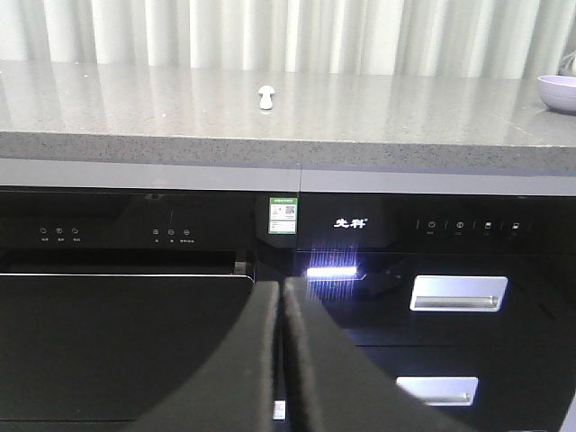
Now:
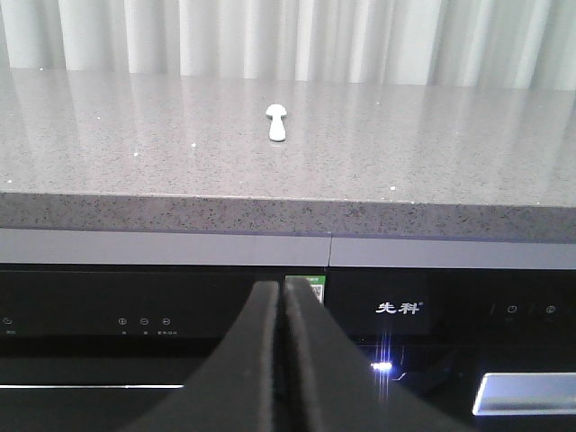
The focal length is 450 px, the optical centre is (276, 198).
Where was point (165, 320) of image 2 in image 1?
[185, 231]
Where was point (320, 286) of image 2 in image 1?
[294, 206]
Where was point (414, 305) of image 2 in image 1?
[361, 221]
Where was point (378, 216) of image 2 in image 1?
[331, 152]
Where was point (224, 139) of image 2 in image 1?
[226, 108]
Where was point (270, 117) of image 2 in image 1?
[261, 94]
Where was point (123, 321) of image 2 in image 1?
[156, 232]
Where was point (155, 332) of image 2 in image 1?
[178, 240]
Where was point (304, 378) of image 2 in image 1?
on the gripper
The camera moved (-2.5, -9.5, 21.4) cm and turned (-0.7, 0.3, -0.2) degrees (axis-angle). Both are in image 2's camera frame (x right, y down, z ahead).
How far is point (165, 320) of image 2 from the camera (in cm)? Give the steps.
In image 1: (185, 231)
Lens distortion: small
Corrected for the turn = (185, 231) rotated by (0.7, -0.3, 0.2) degrees = (183, 225)
Disparity in y = 225 - 320 = -95 px
Pixels from centre = 225 - 198 = 27 px
Depth = (focal length * move down - pixels from centre * move ahead) / disparity = (450 * (-9.5) - 27 * 21.4) / (-95) = (-4275 - 577.8) / (-95) = -4852.8 / (-95) = 51.1 cm
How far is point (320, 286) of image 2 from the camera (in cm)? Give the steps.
In image 1: (294, 206)
Lens distortion: small
Corrected for the turn = (294, 206) rotated by (0.7, -0.3, 0.2) degrees = (292, 201)
Disparity in y = 201 - 286 = -85 px
Pixels from centre = 201 - 198 = 3 px
Depth = (focal length * move down - pixels from centre * move ahead) / disparity = (450 * (-9.5) - 3 * 21.4) / (-85) = (-4275 - 64.2) / (-85) = -4339.2 / (-85) = 51.0 cm
